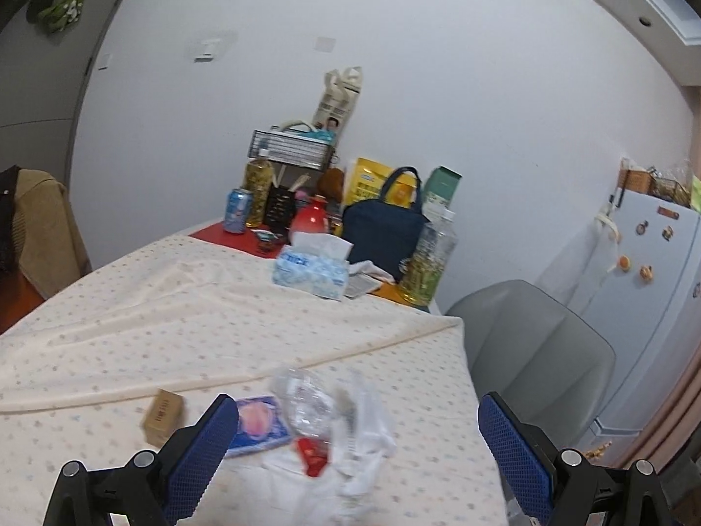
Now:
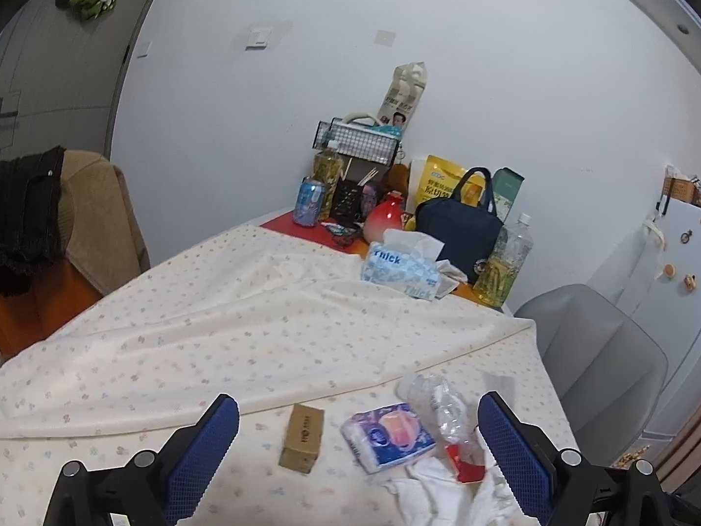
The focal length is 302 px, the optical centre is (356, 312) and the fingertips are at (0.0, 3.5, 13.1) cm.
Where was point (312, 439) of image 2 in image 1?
[166, 419]
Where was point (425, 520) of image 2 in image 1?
[264, 508]
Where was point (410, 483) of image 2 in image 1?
[257, 471]
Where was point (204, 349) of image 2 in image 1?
[110, 345]
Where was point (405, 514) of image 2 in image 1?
[248, 500]
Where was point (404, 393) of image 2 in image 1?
[274, 387]
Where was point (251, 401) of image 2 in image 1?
[133, 388]
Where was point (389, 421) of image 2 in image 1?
[247, 412]
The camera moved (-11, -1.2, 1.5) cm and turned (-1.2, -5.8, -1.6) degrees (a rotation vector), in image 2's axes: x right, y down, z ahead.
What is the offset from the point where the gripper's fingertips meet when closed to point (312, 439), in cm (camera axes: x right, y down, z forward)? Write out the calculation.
In image 1: (166, 419)
Lens distortion: too large to triangulate
Estimated depth ≈ 20.9 cm
Right of the camera ≈ -3.3 cm
Down from the camera ≈ 9.5 cm
From the fingertips = (right, down, depth) - fingertips = (-3.3, 9.5, 20.9) - (0.0, 3.5, 13.1) = (-3.3, 6.0, 7.8) cm
Between the fingers? no
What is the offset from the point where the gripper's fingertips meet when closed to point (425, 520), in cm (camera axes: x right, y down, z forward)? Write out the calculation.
In image 1: (264, 508)
Lens distortion: too large to triangulate
Estimated depth ≈ 19.5 cm
Right of the camera ≈ 5.5 cm
Down from the camera ≈ 16.8 cm
From the fingertips = (right, down, depth) - fingertips = (5.5, 16.8, 19.5) - (0.0, 3.5, 13.1) = (5.5, 13.3, 6.4) cm
Between the fingers? no
